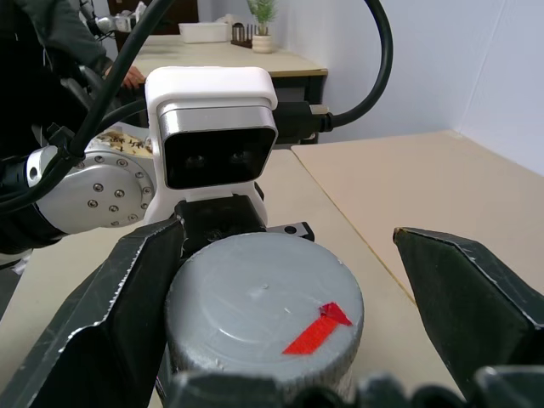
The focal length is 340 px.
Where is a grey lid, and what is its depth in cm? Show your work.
Position in the image: (252, 291)
Endpoints: (169, 293), (362, 319)
Span in pixels = √((362 - 169)² + (319 - 293)²) = 195 px
Physical span ≈ 4.4 cm
Depth = focal length × physical span / span in pixels = 340 × 4.4 / 195 = 7.7 cm
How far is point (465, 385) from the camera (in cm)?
6.9
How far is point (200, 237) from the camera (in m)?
0.136
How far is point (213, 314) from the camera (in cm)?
7.5
